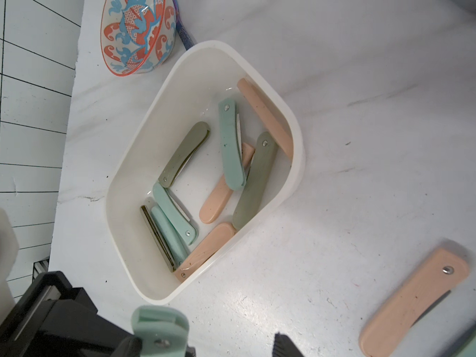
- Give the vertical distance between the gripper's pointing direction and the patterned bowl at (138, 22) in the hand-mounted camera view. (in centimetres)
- You need 16.0 centimetres up.
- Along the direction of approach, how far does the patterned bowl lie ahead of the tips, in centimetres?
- 34.3 centimetres in the pointing direction.
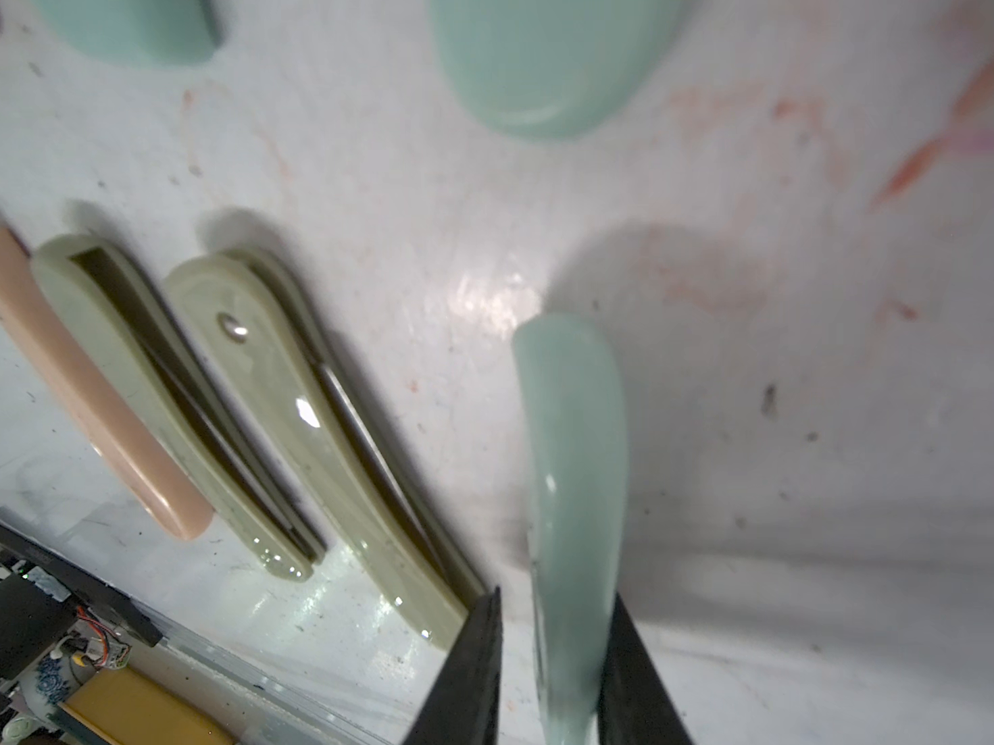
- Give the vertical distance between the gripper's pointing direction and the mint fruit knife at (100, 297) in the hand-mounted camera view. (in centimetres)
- You need 5.9 centimetres up.
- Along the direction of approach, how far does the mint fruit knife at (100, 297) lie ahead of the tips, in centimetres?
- 2.1 centimetres in the pointing direction.
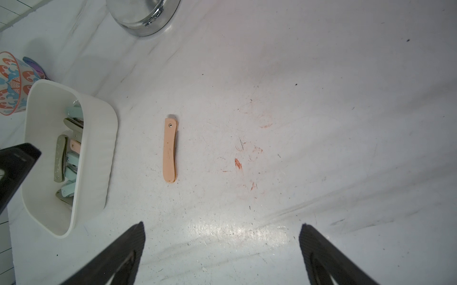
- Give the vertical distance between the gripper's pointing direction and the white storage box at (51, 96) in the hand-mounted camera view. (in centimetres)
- You need 2.5 centimetres up.
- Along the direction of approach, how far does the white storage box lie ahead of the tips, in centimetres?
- 24.4 centimetres in the pointing direction.
